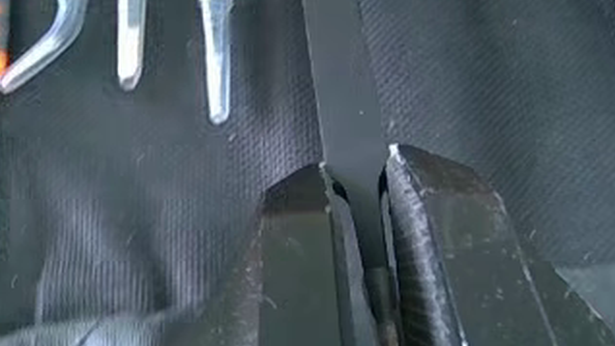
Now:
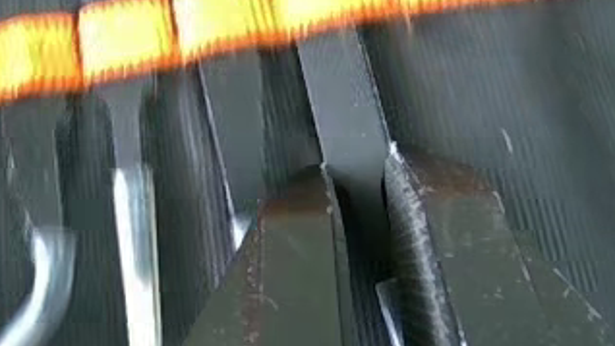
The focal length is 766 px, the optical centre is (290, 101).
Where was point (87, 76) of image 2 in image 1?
out of view
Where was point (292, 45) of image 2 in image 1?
out of view
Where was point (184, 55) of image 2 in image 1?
out of view
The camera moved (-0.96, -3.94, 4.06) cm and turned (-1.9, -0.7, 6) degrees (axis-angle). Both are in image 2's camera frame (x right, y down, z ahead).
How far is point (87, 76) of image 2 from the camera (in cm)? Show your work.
Same point in image 1: out of view, so can't triangulate
Estimated depth: about 10.8 cm
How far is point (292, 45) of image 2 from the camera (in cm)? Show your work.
Same point in image 1: out of view, so can't triangulate
Estimated depth: about 10.7 cm
